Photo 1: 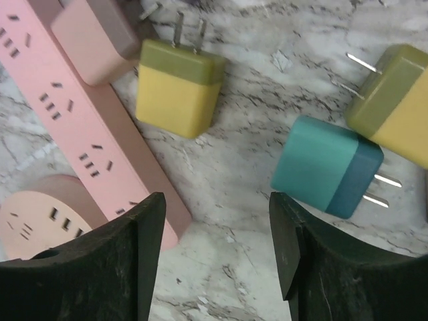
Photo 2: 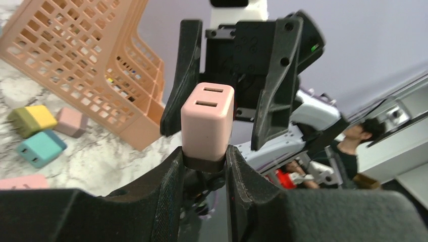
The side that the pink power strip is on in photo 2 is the left.
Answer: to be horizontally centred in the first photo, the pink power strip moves right.
